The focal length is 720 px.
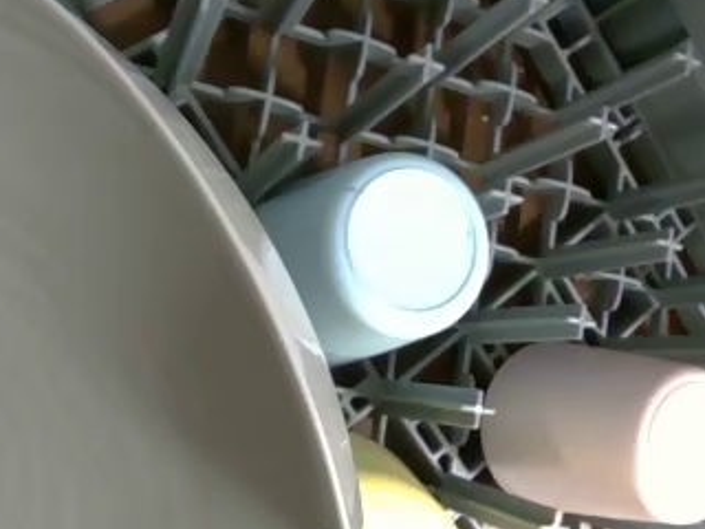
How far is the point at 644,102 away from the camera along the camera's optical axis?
367 mm

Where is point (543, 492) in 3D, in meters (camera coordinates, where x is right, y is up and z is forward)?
(0.079, -0.094, 0.290)

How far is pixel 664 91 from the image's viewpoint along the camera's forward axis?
0.35m

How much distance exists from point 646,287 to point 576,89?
10.8cm

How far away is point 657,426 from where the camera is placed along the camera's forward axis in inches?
9.88

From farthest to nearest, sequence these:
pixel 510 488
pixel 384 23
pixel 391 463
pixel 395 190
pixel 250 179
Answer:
pixel 384 23 > pixel 510 488 > pixel 250 179 > pixel 391 463 > pixel 395 190

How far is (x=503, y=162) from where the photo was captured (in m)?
0.33

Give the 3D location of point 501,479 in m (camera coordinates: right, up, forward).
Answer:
(0.066, -0.095, 0.312)

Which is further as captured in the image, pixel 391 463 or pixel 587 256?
pixel 587 256

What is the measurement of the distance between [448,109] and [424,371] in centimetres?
12.8

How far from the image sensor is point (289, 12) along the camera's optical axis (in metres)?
0.29

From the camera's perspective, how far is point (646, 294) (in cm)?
37.3

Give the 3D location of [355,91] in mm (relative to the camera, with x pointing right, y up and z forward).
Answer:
(1, 76, 320)

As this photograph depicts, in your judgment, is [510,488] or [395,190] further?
[510,488]

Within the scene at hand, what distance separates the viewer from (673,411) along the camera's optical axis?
0.25 meters

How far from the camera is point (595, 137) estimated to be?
0.30 m

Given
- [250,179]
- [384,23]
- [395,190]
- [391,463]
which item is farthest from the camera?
[384,23]

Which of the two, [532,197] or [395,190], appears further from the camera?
[532,197]

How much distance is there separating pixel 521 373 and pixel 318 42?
168 millimetres

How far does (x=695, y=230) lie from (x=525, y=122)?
4.55 inches

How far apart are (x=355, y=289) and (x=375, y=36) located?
166mm

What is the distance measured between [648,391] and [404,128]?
0.527 ft

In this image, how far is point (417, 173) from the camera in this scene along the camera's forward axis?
0.22 meters
